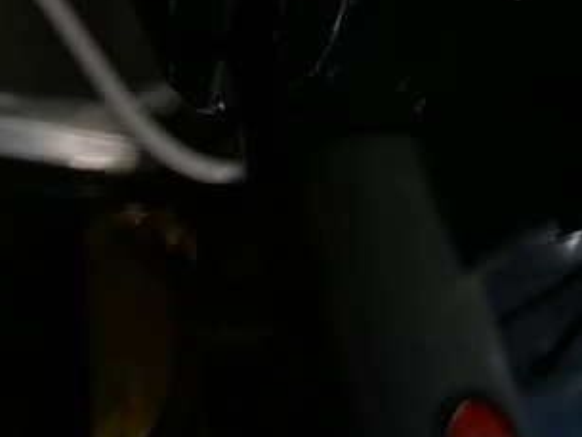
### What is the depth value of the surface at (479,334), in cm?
Around 38.2 cm.

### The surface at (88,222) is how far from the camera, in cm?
45.4 cm.

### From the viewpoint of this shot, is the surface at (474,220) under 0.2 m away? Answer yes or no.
No

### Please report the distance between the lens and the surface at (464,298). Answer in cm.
38.7 cm.

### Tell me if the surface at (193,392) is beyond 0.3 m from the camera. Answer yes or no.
Yes

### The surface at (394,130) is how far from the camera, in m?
Looks like 0.408 m.

